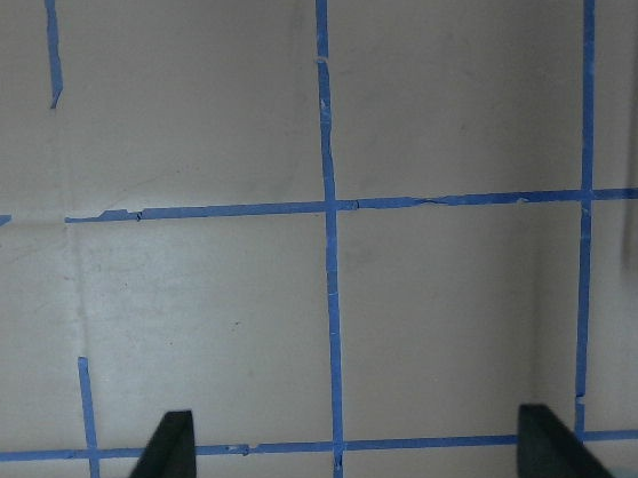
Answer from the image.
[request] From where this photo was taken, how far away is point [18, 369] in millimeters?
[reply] ~521 mm
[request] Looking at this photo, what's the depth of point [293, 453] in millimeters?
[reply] ~534 mm
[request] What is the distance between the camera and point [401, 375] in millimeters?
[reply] ~521 mm
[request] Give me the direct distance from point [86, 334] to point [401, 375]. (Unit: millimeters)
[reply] ~309 mm
